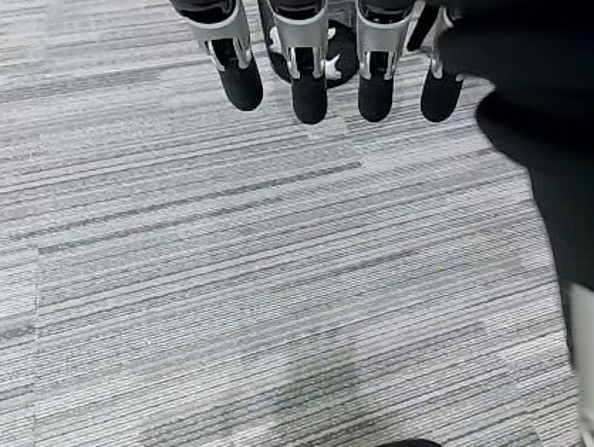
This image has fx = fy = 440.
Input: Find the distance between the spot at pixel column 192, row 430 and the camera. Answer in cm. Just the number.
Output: 52.0
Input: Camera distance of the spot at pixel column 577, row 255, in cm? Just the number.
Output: 6.6
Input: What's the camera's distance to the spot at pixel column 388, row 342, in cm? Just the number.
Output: 57.2
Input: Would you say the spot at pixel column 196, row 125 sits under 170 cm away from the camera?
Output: yes
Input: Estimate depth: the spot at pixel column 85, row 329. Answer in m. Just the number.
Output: 0.561
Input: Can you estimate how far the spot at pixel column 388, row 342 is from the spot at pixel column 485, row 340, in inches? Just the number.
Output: 5.1
